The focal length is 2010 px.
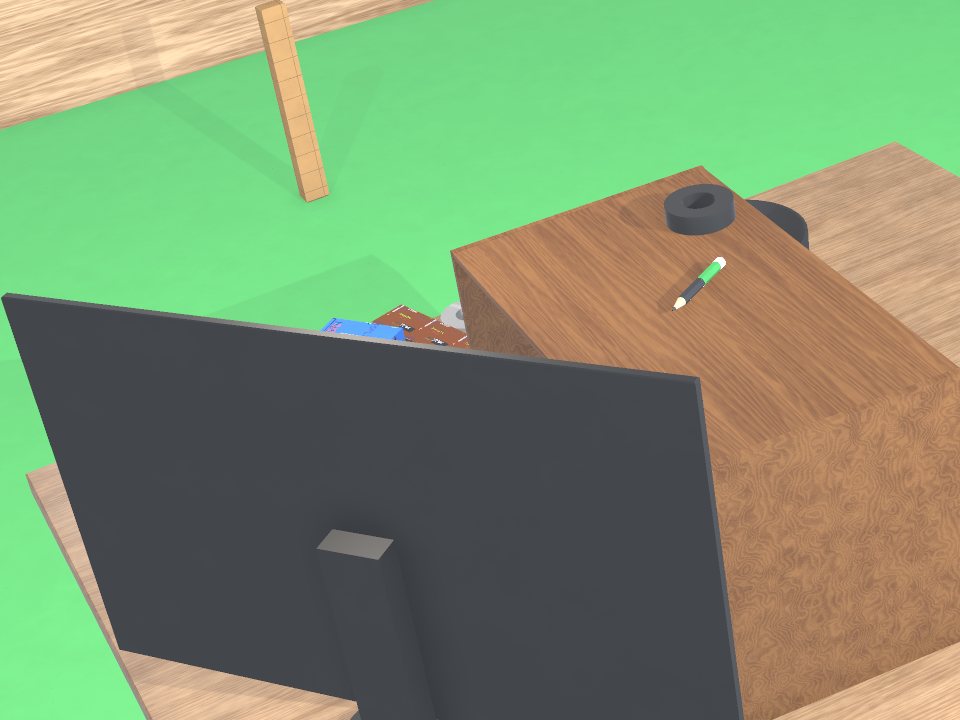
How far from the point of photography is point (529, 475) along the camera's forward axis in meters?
1.43

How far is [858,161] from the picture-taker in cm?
251.7

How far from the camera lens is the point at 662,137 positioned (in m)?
4.48

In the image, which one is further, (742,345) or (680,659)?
(742,345)

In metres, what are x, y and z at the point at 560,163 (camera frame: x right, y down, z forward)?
(0.178, -0.435, 4.459)

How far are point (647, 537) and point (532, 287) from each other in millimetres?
470

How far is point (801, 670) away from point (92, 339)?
25.38 inches

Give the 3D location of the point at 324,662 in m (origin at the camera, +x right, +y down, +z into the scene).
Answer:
(-0.127, 0.248, 1.648)

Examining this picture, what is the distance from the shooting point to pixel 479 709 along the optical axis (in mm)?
1591

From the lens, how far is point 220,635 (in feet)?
5.55

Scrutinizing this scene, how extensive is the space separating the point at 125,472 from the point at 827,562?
575 mm

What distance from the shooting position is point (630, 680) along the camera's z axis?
1.50 meters

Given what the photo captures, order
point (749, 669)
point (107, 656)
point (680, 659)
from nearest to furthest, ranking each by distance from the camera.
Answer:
point (680, 659) < point (749, 669) < point (107, 656)

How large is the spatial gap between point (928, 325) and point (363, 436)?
900 millimetres

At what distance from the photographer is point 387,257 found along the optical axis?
4220 millimetres

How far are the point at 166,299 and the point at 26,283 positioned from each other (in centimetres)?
37.6

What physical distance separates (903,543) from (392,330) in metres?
0.77

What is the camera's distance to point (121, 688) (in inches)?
124.25

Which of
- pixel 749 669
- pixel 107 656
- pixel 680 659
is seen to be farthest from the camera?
pixel 107 656

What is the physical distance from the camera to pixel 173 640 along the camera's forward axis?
1725 millimetres

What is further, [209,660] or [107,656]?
[107,656]

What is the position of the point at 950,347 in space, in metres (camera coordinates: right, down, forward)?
(0.498, -0.013, 2.129)
